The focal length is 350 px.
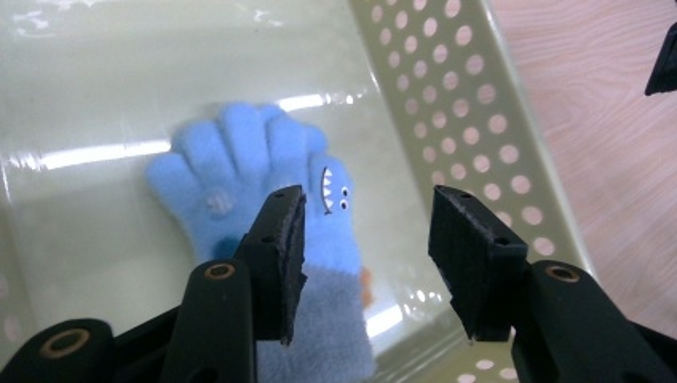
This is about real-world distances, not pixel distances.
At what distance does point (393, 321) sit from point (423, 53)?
0.150 metres

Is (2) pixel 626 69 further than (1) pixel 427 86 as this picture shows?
Yes

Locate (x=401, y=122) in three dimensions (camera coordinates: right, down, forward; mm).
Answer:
(39, -43, 214)

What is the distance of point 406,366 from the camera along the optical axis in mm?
193

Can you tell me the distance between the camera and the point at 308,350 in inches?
5.44

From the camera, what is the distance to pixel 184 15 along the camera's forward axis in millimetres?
181

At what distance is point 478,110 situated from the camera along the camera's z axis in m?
0.168

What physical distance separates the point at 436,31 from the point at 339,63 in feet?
0.207

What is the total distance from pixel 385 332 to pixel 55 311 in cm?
15.4

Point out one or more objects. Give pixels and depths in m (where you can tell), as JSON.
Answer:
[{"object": "perforated basket wall", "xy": [447, 102], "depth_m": 0.182}, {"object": "glove", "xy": [261, 195]}, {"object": "table", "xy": [607, 120], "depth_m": 0.335}]

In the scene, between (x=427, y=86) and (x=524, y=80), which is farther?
(x=524, y=80)

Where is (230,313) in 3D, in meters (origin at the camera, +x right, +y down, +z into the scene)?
(-0.018, 0.020, 0.057)

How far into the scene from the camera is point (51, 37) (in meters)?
0.155

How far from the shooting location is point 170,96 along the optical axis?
0.171 meters

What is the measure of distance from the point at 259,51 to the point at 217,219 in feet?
0.339

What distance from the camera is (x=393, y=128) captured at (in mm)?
220

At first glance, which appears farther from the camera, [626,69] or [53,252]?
[626,69]

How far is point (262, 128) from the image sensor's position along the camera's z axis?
171 millimetres
